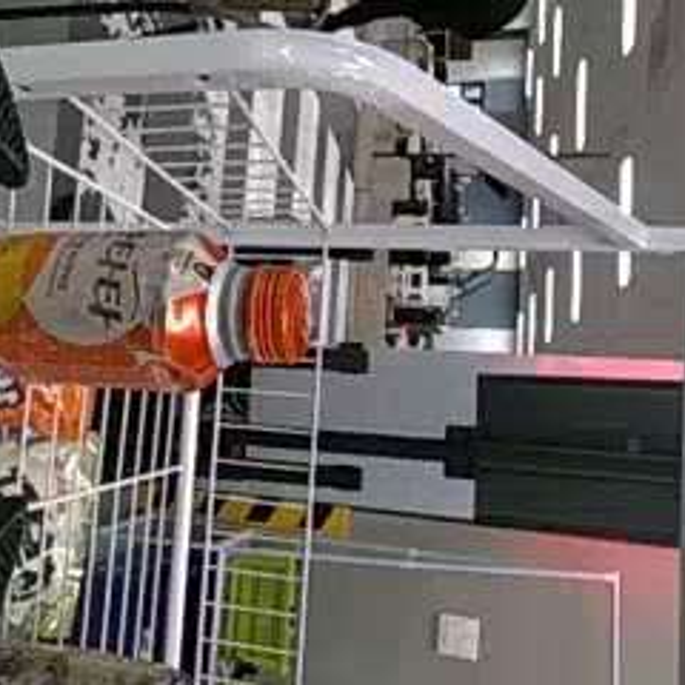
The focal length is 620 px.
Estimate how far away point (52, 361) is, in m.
0.242
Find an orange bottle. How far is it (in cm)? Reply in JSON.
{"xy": [121, 309], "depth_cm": 22.6}
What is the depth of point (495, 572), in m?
1.718
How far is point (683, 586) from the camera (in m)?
0.386
